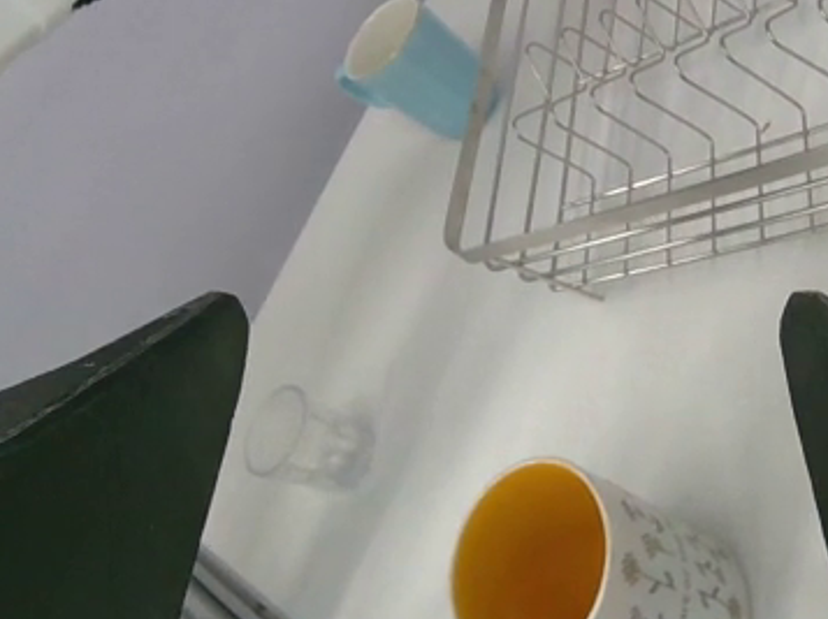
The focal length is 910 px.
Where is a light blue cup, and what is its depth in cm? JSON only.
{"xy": [407, 61], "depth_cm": 70.6}
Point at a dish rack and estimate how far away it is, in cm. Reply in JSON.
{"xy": [655, 119], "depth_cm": 63.6}
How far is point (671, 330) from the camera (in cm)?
53.9
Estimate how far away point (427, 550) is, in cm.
57.4
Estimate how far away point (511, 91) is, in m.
0.748
